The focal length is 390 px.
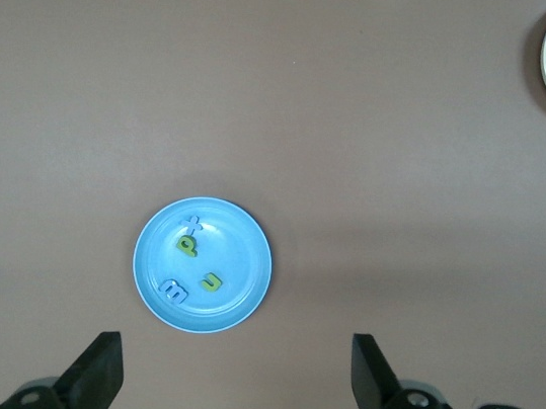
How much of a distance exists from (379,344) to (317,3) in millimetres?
526

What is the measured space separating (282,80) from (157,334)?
42.5cm

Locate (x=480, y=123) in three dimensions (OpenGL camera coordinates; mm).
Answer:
(318, 125, -608)

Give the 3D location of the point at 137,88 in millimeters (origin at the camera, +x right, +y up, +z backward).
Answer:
(-200, 171, -572)

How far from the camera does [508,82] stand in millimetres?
609

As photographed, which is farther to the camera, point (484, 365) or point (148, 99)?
point (484, 365)

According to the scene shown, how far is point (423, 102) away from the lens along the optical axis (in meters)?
0.601

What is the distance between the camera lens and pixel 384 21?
1.944ft

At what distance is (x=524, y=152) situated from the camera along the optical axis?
2.014 ft

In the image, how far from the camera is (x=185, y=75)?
57.6cm

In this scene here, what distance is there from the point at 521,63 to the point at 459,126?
0.136m

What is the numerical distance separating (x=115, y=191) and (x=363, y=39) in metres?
0.433

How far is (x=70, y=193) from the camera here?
1.871ft

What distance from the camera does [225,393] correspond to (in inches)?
23.45

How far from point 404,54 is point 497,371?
0.515m

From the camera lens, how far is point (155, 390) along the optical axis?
589mm

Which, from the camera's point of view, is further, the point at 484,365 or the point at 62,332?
the point at 484,365

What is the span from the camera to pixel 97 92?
56.8 cm

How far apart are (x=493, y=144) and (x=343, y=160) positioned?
235 mm

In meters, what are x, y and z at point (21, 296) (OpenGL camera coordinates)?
(-0.376, -0.137, -0.571)

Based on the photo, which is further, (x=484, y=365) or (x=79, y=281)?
(x=484, y=365)
